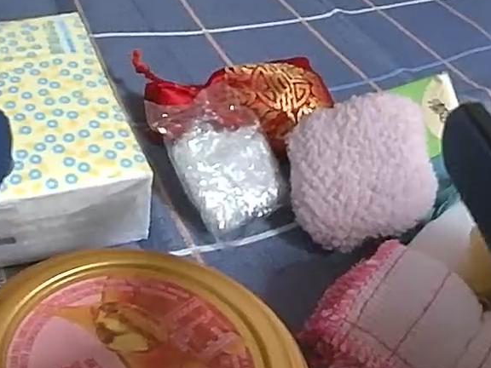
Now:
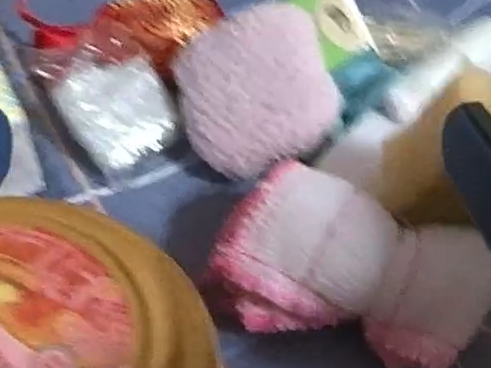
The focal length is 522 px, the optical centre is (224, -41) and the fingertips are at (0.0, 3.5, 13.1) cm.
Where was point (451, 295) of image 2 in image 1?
out of view
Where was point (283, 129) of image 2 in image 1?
[385, 210]
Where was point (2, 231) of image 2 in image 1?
[131, 282]
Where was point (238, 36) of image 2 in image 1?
[355, 120]
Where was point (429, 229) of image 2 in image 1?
out of view
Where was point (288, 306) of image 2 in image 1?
out of view
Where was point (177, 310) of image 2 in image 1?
out of view
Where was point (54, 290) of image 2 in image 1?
[183, 343]
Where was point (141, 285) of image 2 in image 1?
[264, 344]
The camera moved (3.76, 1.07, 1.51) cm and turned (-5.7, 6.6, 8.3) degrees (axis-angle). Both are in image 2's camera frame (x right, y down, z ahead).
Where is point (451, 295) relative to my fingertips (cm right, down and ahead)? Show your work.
In image 1: out of view, so can't triangulate
Depth by eye ≈ 13.3 cm
Right of the camera ≈ 7.4 cm
Down from the camera ≈ 11.0 cm
Offset = (right, down, depth) - fingertips = (7.4, 11.0, 13.3) - (0.0, 3.5, 13.1) = (7.4, 7.5, 0.2) cm
Between the fingers? no
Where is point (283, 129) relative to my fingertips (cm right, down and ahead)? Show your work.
In image 1: (385, 210)
Lens distortion: too large to triangulate
Depth by eye ≈ 21.8 cm
Right of the camera ≈ 2.6 cm
Down from the camera ≈ 7.4 cm
Offset = (right, down, depth) - fingertips = (2.6, 7.4, 21.8) - (0.0, 3.5, 13.1) = (2.6, 3.9, 8.7) cm
Between the fingers? no
